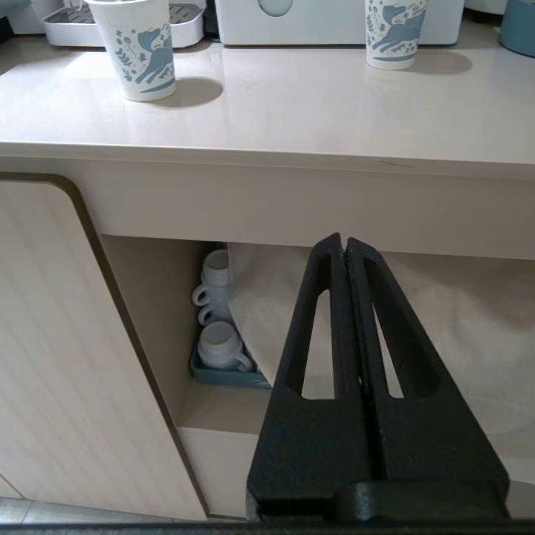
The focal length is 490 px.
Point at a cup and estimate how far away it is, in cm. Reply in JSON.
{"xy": [131, 21], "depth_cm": 42.2}
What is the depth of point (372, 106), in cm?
46.1
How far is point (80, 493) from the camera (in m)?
0.963
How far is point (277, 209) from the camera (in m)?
0.444
